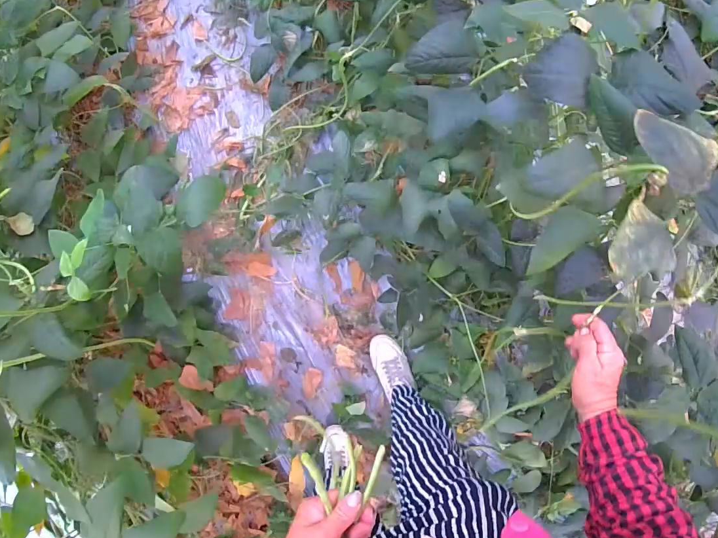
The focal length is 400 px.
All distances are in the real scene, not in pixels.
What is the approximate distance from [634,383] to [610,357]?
0.25m

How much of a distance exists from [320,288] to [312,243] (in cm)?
12.5

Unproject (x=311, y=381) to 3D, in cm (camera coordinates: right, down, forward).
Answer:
(-13.8, 30.4, 107.1)

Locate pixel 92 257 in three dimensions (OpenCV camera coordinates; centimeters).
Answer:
(-41.1, -2.0, 51.5)

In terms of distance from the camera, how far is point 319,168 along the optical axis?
3.530 ft

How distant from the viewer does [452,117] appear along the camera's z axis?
55.1 centimetres

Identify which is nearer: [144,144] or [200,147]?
[144,144]

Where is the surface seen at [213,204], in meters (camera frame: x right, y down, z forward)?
(-0.256, -0.109, 0.664)

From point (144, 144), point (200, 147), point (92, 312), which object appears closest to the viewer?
point (92, 312)

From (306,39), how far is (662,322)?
1.03 m

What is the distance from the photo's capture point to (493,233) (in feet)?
2.25

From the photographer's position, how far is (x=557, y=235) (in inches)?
20.86

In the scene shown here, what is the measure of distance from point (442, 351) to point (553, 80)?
0.82 meters

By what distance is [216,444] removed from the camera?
901 mm

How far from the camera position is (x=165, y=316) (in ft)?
2.44

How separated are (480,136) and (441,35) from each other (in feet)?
0.81

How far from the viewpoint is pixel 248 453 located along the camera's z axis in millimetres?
893

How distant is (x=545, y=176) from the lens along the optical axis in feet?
1.08

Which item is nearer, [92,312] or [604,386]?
[604,386]

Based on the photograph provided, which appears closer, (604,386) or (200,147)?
(604,386)

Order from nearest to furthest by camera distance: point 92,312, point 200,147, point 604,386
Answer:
point 604,386
point 92,312
point 200,147

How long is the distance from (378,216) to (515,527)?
2.307ft

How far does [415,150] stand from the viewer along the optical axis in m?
0.89
